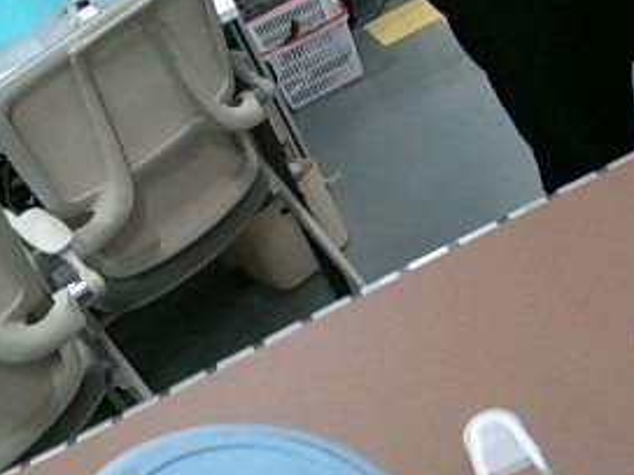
**Is there a brown counter in this image?**
Yes

**Need depth of the point at column 593, row 429 from the camera. [m]**
About 0.461 m

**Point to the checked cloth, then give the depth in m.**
I can't tell, because I don't see any checked cloth.

